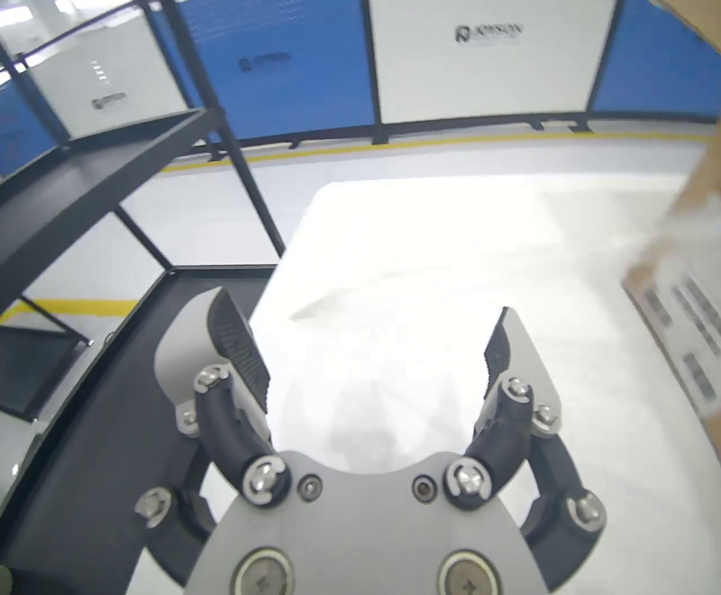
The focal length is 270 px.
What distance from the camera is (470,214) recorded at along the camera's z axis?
31.7 centimetres

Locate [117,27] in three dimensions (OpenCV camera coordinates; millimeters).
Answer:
(-1697, -1870, 1683)

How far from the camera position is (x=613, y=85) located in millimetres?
1601

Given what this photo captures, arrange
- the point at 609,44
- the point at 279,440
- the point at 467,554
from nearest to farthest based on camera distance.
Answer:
the point at 467,554, the point at 279,440, the point at 609,44

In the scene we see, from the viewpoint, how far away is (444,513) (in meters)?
0.05

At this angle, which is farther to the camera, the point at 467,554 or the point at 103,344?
the point at 103,344

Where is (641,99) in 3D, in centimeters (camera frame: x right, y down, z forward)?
(195.6, -138.6, 161.5)

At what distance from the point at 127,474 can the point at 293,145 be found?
247.3cm

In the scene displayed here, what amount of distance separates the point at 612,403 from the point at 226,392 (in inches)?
9.08

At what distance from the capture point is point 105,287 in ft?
4.54

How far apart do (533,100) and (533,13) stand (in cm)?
51.6

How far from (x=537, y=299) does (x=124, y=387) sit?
0.73 m

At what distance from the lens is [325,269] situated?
294 millimetres

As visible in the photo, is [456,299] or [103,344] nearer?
[456,299]

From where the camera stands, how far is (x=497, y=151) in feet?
5.89

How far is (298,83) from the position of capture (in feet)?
6.34

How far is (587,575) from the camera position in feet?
0.39

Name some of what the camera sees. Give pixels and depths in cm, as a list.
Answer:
- table (429, 241): 29.8 cm
